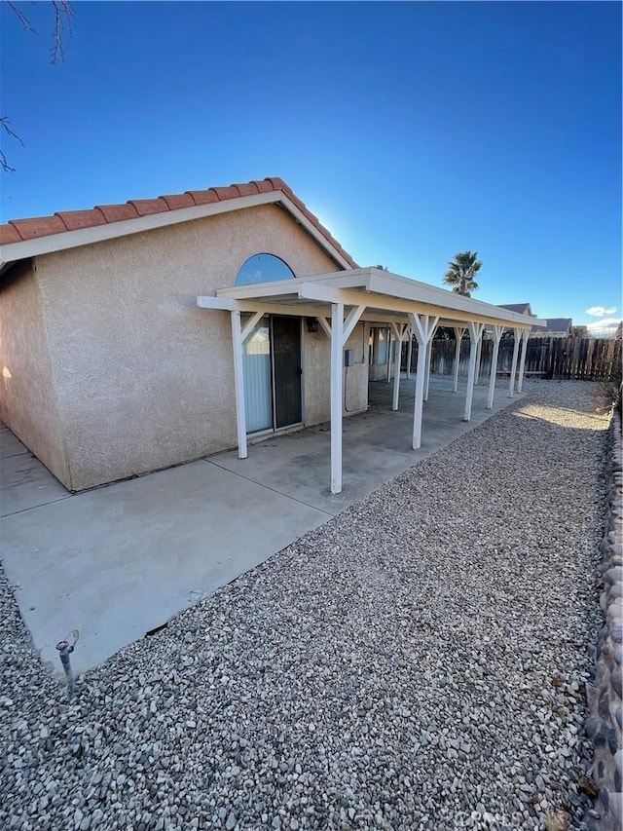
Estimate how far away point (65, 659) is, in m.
2.079
